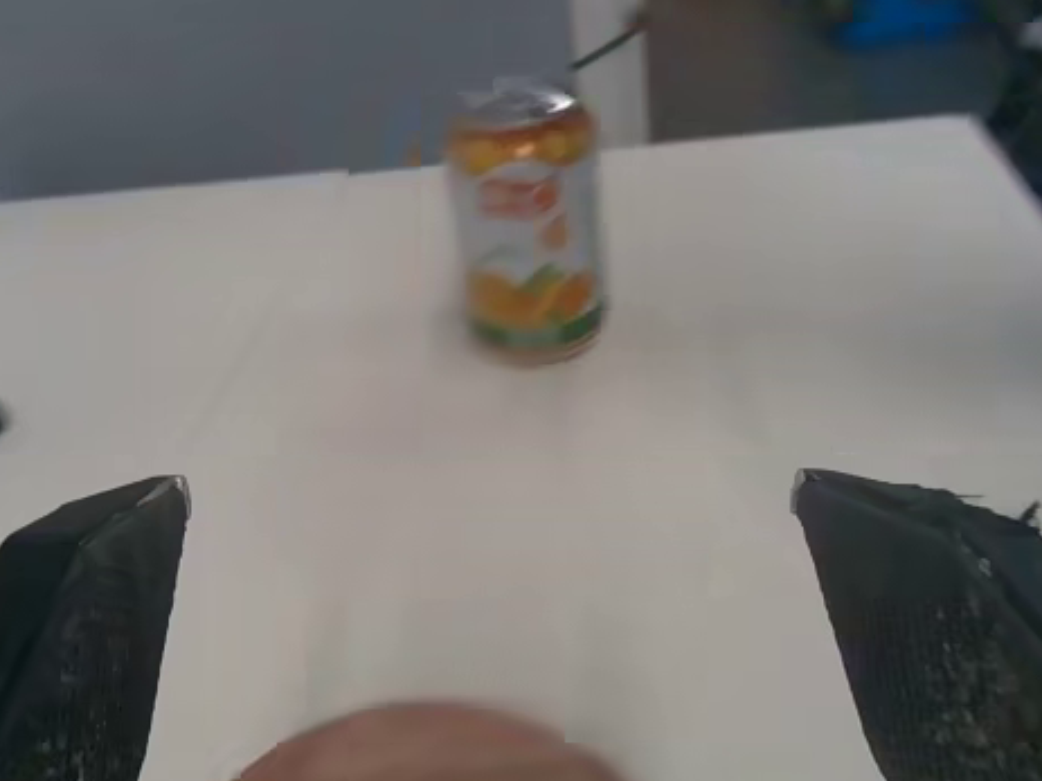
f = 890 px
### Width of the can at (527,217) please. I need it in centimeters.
6.0 cm

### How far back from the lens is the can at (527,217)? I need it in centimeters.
36.8 cm

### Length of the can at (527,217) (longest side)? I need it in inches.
4.7 in

